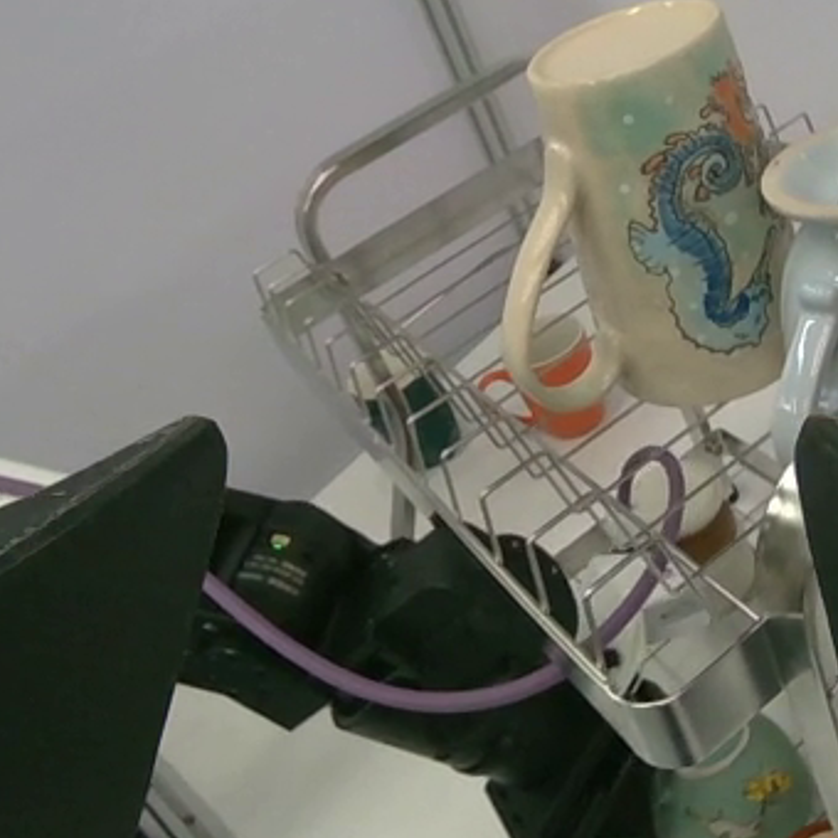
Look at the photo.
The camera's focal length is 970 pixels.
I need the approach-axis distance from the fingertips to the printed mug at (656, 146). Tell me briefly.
Approximately 17.3 cm.
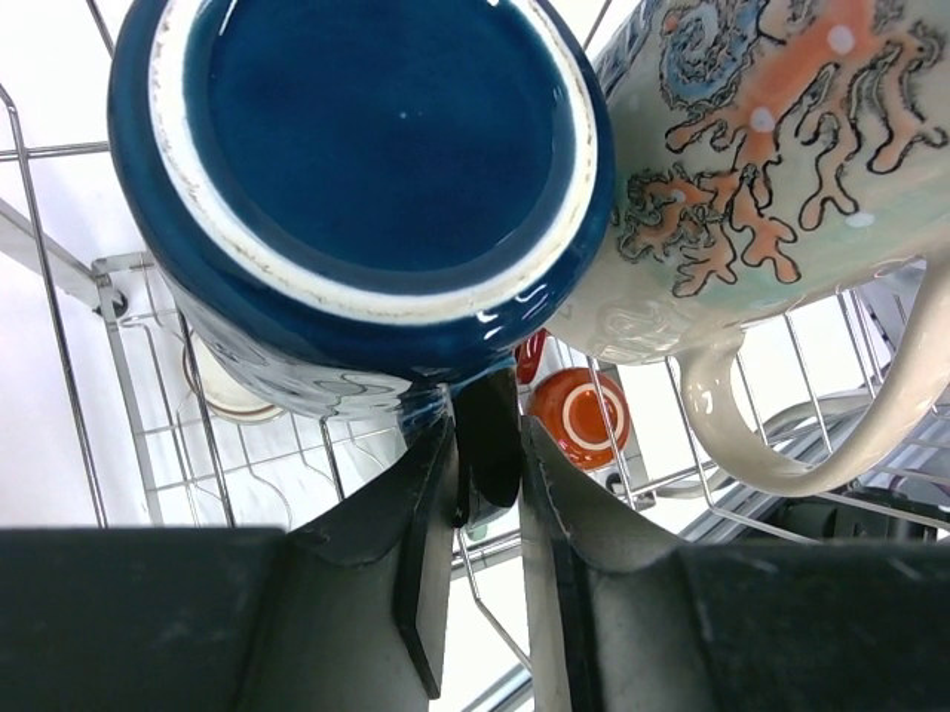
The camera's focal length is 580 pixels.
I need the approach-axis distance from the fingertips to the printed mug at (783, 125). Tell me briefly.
Approximately 0.5 cm.
